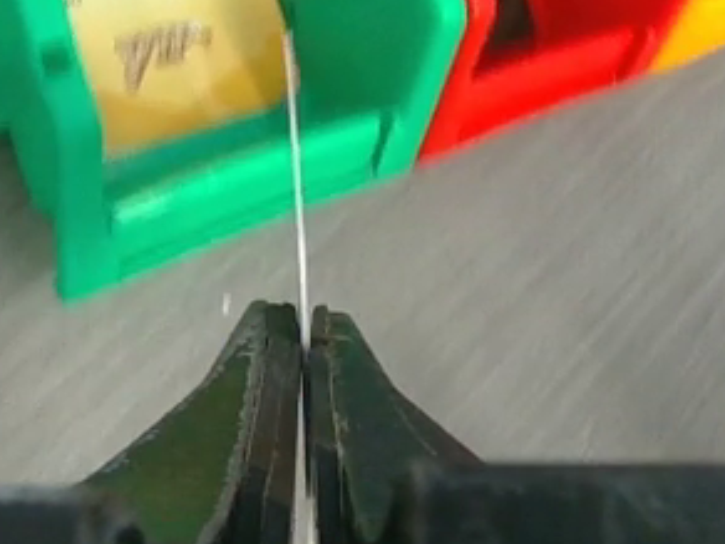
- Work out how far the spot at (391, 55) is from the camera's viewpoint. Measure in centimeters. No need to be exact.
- approx. 28cm
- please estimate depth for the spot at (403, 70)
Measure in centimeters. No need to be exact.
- approx. 28cm
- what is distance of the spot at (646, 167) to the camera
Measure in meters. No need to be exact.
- approx. 0.42m
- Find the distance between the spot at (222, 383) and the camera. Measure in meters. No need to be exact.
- approx. 0.11m
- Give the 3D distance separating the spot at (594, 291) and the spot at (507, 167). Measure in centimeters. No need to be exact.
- approx. 7cm
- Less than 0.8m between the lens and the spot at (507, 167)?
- yes
